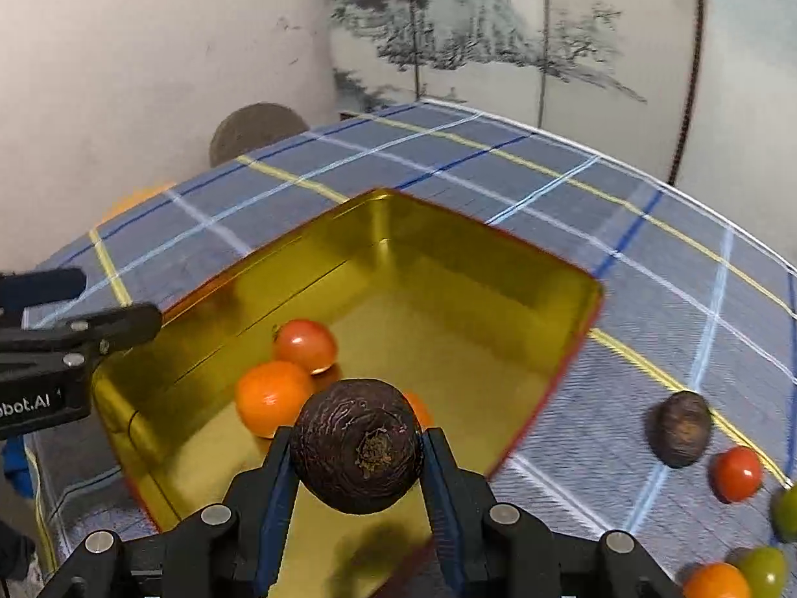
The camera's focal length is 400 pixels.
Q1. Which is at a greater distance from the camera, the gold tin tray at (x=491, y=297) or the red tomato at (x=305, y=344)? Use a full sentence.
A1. Between the gold tin tray at (x=491, y=297) and the red tomato at (x=305, y=344), the object deeper in the scene is the gold tin tray.

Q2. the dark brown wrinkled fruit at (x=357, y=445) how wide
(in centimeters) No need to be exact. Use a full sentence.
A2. The estimated width of the dark brown wrinkled fruit at (x=357, y=445) is 4 centimeters.

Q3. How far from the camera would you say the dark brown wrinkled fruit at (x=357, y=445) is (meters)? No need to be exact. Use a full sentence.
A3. Along the camera's viewing axis, the dark brown wrinkled fruit at (x=357, y=445) is 0.10 meters out.

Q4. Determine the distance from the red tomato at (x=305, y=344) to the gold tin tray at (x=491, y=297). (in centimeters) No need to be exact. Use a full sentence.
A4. The vector from the red tomato at (x=305, y=344) to the gold tin tray at (x=491, y=297) has a length of 13 centimeters.

